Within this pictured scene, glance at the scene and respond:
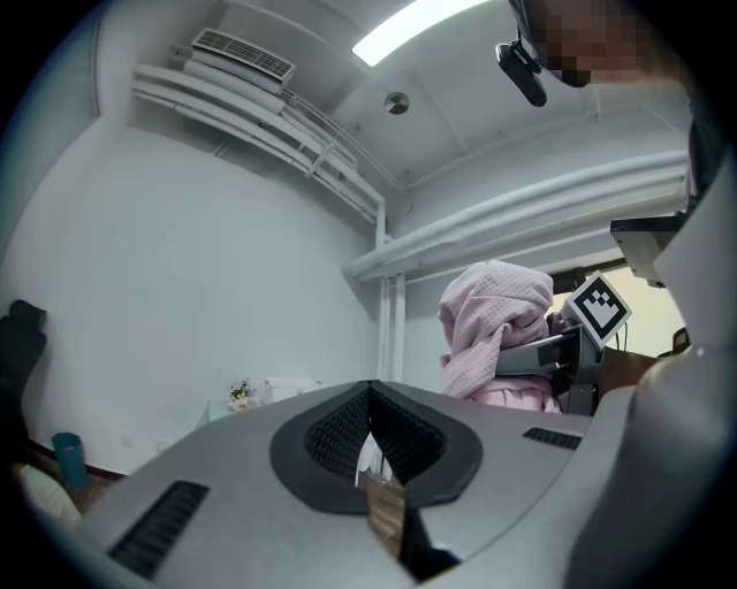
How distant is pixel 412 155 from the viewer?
5.323 ft

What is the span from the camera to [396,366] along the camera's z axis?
55.25 inches

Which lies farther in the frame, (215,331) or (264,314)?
(264,314)

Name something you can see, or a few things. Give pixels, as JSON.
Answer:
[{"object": "pink garment", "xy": [488, 316]}]

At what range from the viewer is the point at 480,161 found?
4.441 ft

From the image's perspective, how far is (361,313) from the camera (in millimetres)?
1877

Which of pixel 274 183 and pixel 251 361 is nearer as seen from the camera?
pixel 251 361

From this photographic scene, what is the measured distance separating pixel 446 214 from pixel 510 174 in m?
0.744

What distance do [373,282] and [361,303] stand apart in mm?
354

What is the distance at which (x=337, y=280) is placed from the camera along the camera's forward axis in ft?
5.700

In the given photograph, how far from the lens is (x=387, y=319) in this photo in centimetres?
161.7

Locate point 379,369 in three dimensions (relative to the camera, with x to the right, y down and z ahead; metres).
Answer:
(0.091, 0.677, 1.498)

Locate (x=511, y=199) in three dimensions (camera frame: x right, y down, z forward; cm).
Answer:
(87.1, -58.7, 80.6)

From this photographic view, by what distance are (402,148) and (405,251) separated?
4.217ft

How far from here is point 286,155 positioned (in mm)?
1203

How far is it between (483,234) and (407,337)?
1092 millimetres

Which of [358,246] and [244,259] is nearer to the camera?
[244,259]

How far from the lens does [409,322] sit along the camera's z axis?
1638 millimetres
